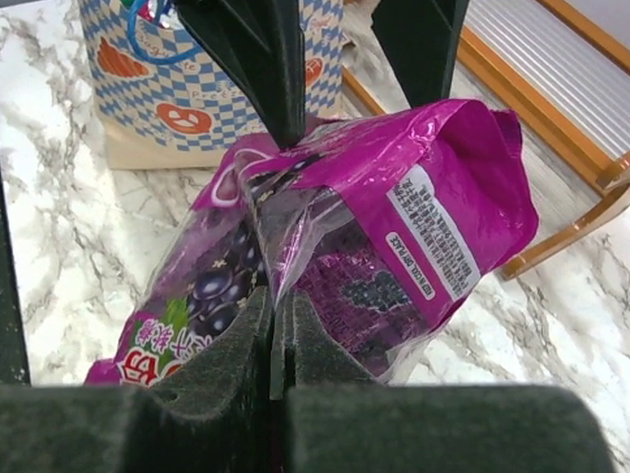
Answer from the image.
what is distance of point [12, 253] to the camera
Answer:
53 centimeters
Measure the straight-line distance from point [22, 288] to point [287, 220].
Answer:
47 centimeters
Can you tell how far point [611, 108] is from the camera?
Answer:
49 centimeters
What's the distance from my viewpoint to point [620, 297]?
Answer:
55 centimeters
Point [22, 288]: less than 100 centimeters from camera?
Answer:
yes
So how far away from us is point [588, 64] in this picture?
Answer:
52 centimeters
